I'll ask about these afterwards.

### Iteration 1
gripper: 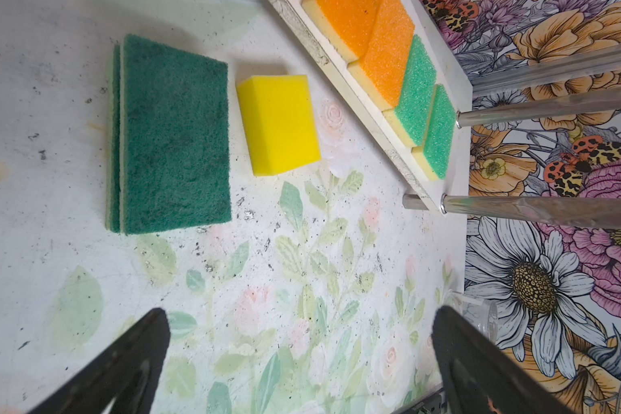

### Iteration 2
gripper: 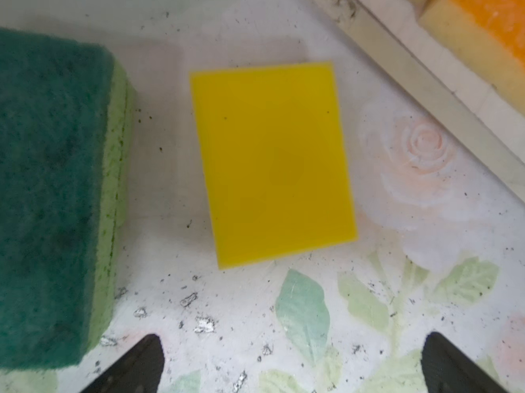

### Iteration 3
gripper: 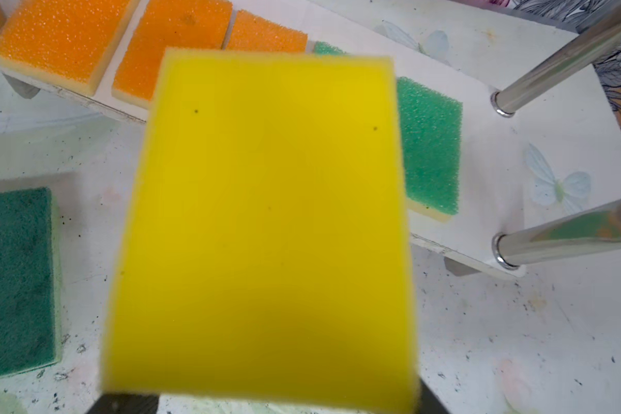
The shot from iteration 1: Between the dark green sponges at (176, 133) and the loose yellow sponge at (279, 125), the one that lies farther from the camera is the loose yellow sponge.
